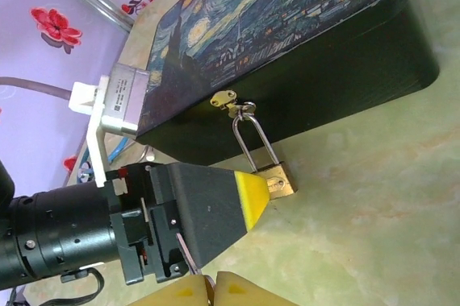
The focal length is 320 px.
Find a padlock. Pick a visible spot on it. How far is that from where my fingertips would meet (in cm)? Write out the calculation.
Where the fingertips would meet: pixel (209, 290), depth ≈ 9.3 cm
Padlock: pixel (276, 173), depth ≈ 24.1 cm
Ahead = object depth − fingertip depth = 24.1 − 9.3 = 14.8 cm
Right of the fingertips ≈ 5.4 cm
Down from the fingertips ≈ -3.2 cm
Total distance = √(ahead² + right² + down²) = √(14.8² + 5.4² + (-3.2)²) = 16.1 cm
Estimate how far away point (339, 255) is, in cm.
20.5
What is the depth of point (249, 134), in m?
0.277
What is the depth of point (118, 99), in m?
0.196
